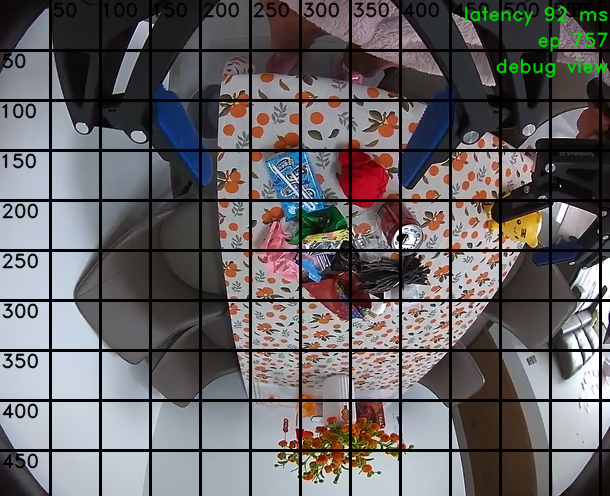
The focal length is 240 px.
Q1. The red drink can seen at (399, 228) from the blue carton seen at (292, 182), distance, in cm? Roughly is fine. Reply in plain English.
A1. The red drink can seen at (399, 228) and the blue carton seen at (292, 182) sit about 18 centimeters from each other.

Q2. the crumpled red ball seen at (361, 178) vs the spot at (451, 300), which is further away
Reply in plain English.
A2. Of the crumpled red ball seen at (361, 178) and the spot at (451, 300), the one farther from the camera is the spot at (451, 300).

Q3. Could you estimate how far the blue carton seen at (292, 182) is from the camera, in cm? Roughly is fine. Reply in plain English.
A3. The estimated depth of the blue carton seen at (292, 182) from the camera is 36 centimeters.

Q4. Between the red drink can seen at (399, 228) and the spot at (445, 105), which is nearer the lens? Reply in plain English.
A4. Of the spot at (445, 105) and the red drink can seen at (399, 228), the shallower in depth is the spot at (445, 105).

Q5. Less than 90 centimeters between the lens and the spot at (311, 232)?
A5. yes

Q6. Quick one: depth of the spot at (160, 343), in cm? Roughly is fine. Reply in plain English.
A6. The photo places the spot at (160, 343) at a depth of 75 centimeters.

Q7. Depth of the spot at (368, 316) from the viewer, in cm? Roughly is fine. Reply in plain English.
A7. The spot at (368, 316) appears at a camera distance of 55 centimeters.

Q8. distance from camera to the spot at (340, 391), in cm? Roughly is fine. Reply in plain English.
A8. The spot at (340, 391) is at a depth of 73 centimeters.

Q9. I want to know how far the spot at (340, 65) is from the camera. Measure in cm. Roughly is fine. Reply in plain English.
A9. In this image, the depth of the spot at (340, 65) is roughly 80 centimeters.

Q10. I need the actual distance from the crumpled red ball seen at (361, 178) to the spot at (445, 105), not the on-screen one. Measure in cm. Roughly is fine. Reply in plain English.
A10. From the crumpled red ball seen at (361, 178) to the spot at (445, 105) it is 28 centimeters.

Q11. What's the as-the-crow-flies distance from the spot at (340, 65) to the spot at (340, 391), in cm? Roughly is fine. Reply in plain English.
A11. The vector from the spot at (340, 65) to the spot at (340, 391) has a length of 134 centimeters.

